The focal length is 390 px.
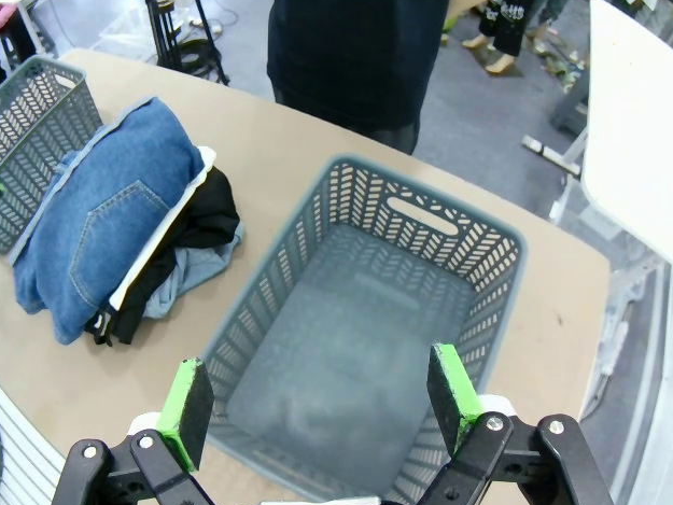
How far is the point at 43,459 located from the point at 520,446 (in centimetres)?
53.3

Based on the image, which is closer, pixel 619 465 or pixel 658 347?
pixel 619 465

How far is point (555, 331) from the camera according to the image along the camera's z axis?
45.2cm

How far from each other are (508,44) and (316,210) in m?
2.170

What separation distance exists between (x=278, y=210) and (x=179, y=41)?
84.71 inches

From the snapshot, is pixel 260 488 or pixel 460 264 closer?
pixel 260 488

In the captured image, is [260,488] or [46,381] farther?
[46,381]

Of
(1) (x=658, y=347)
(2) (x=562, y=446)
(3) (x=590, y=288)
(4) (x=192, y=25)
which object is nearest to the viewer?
(2) (x=562, y=446)

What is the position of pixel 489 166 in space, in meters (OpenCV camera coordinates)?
(0.713, -0.404, 1.709)

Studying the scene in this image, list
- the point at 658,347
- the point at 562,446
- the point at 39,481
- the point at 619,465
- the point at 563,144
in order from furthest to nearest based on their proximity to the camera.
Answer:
the point at 563,144 > the point at 658,347 > the point at 619,465 > the point at 39,481 > the point at 562,446

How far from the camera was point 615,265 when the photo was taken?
4.855 ft

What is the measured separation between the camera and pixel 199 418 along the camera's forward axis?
11.3 centimetres

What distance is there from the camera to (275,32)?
0.617 metres

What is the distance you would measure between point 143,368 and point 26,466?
23.7cm

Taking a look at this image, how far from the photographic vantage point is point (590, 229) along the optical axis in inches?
61.46

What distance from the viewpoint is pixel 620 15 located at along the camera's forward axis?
3.246ft

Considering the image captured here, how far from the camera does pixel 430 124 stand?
1801mm

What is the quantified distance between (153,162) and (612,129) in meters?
0.842

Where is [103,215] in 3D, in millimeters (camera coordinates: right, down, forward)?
(-231, -38, 342)

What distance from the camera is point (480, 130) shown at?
71.20 inches

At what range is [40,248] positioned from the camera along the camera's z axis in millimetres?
339

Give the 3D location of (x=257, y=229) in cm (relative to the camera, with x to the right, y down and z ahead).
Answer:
(-10.1, -2.9, 49.7)

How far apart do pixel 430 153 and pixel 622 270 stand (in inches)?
43.49
